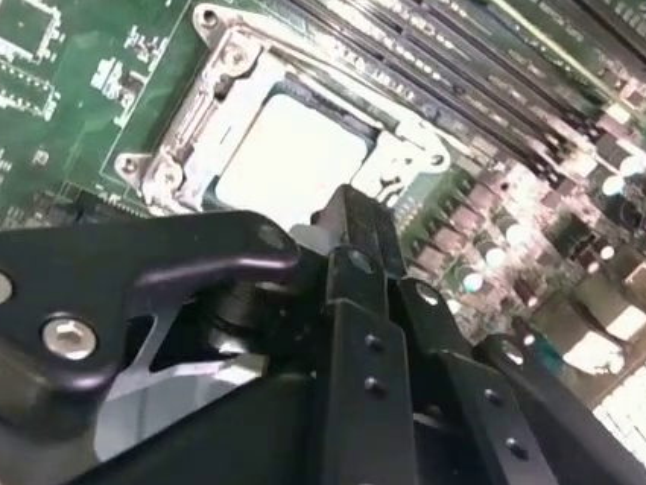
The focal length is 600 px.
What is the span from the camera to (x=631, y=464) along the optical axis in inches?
3.82

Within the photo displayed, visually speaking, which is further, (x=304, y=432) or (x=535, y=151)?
(x=535, y=151)

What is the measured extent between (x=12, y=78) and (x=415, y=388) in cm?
15.9

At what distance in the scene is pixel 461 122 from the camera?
0.219 metres

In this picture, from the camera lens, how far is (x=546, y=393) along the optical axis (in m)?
0.108

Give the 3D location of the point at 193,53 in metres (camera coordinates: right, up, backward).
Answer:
(-0.041, 0.060, -0.191)

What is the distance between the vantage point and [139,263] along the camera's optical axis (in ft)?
0.286

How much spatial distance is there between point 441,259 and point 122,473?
0.638ft

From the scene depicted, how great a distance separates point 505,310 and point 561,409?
173 millimetres

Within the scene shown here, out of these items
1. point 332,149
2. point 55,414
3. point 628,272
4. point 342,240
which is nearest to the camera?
point 55,414

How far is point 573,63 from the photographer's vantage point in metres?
0.214

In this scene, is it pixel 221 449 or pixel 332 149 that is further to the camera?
pixel 332 149

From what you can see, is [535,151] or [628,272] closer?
[535,151]

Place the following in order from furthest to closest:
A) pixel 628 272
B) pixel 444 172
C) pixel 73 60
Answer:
pixel 628 272, pixel 444 172, pixel 73 60

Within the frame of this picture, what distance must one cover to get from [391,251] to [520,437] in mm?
60

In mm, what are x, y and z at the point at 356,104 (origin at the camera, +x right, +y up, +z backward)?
(11, 47, -207)

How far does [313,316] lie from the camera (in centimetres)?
10.9

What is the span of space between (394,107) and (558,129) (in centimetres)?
6.3

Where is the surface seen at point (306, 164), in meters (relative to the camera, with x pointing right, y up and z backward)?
(-0.006, 0.027, -0.210)

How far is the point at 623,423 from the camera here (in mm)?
247

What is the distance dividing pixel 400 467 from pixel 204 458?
23 millimetres

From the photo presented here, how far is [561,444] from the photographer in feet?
0.327

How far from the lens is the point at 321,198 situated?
0.717 ft
